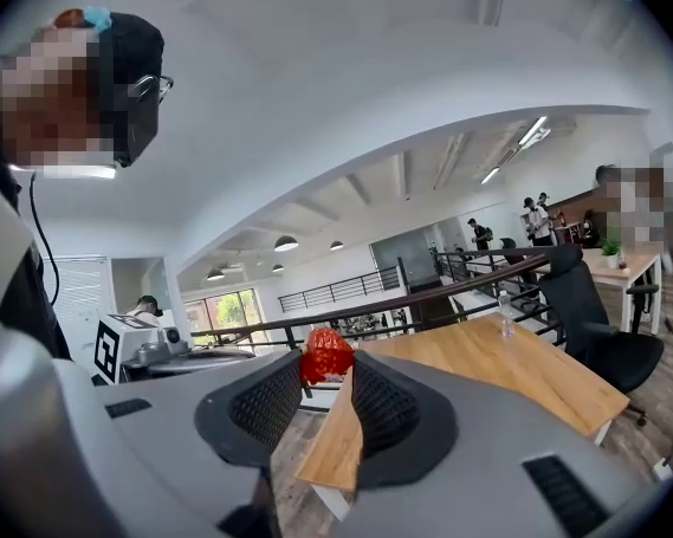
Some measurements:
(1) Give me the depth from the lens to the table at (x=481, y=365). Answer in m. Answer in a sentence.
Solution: The camera sees the table at (x=481, y=365) at a depth of 0.58 m.
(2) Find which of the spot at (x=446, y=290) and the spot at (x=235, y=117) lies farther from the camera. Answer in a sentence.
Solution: Comparing the spot at (x=446, y=290) with the spot at (x=235, y=117), the object at greater depth is the spot at (x=235, y=117).
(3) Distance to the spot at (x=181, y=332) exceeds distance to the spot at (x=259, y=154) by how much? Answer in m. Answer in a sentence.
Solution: The spot at (x=181, y=332) is more remote from the camera than the spot at (x=259, y=154) by 0.53 m.
